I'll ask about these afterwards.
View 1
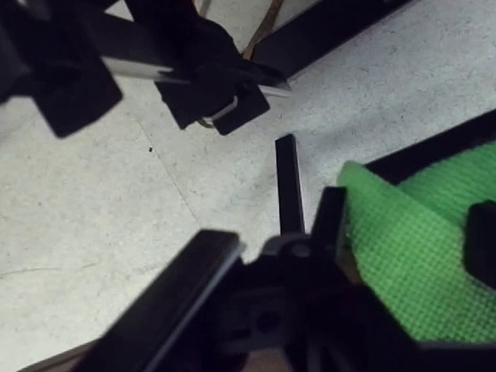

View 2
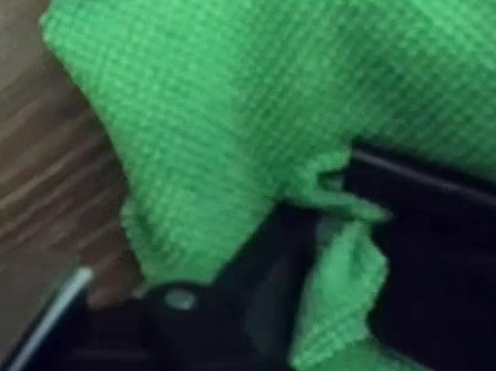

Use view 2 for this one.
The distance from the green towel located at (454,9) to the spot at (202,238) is 5.7 cm.
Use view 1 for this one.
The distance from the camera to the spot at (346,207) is 15.6 cm.
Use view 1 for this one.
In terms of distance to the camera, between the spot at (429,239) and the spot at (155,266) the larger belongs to the spot at (155,266).
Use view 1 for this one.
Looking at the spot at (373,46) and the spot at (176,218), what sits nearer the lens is the spot at (373,46).
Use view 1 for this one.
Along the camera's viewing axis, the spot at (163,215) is 94.6 cm out.
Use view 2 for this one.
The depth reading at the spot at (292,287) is 14.6 cm.
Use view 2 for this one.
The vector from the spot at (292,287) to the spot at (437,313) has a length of 2.3 cm.
